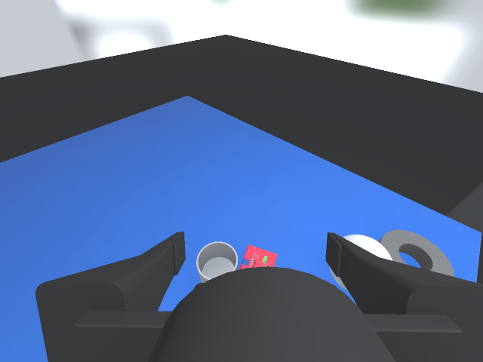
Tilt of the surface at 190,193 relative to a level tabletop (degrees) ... 0
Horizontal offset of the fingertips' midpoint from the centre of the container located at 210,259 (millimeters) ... 44
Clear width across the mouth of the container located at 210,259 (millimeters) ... 36
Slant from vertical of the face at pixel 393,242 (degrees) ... 90
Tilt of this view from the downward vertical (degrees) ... 46
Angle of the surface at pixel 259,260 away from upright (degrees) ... 90
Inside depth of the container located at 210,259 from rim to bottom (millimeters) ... 29
